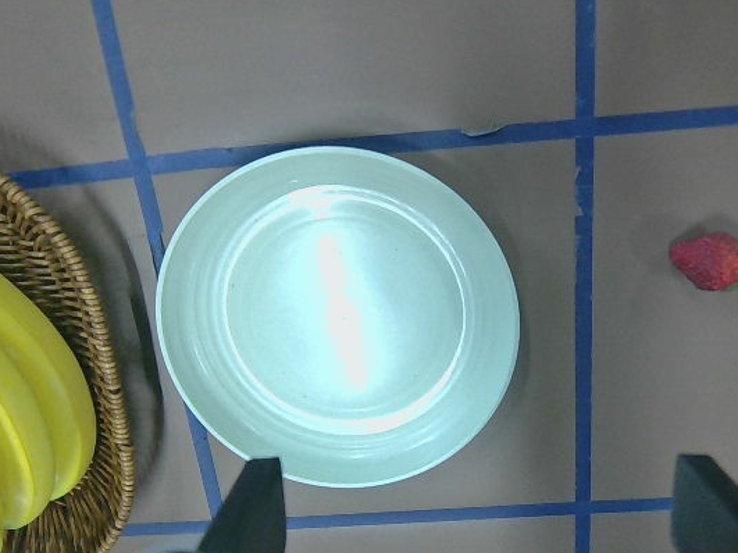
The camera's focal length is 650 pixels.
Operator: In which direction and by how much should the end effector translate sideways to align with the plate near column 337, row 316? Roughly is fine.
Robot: 7 cm to the left
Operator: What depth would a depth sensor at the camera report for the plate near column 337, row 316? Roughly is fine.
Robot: Roughly 37 cm
